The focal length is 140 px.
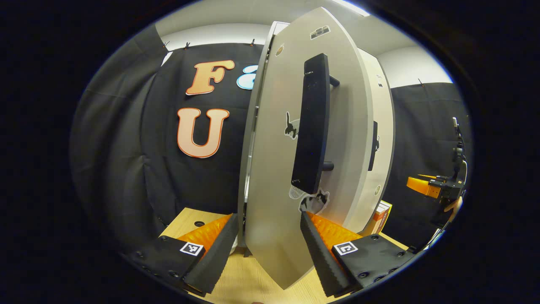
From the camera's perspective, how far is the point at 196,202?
2.387 feet

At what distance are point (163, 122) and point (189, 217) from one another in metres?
0.67

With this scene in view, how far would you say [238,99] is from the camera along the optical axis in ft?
2.17

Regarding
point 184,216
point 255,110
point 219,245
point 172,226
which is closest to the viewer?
point 219,245

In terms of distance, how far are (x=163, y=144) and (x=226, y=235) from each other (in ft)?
2.72

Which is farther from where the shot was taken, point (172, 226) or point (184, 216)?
point (184, 216)

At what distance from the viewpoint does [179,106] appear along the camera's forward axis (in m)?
0.62

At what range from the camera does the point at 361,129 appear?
0.10 m

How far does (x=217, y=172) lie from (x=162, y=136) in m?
0.44

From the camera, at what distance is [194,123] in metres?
0.65

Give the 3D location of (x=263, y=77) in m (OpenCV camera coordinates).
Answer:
(-0.018, -0.242, 0.317)

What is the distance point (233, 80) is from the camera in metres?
0.65

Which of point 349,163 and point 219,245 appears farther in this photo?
point 349,163

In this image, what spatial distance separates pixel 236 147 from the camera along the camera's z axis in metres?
0.70

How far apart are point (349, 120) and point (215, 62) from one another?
0.91 m

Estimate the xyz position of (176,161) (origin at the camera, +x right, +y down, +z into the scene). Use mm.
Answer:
(-560, 44, 666)

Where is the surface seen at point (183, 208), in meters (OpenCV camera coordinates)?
(-0.582, 0.409, 0.709)

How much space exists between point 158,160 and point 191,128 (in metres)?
0.33

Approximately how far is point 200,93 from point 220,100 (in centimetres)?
14.7

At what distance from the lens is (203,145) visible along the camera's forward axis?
674 mm

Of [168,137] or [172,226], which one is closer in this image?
[172,226]

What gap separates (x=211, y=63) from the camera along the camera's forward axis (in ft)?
2.00

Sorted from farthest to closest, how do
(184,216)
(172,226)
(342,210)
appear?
(184,216) → (172,226) → (342,210)
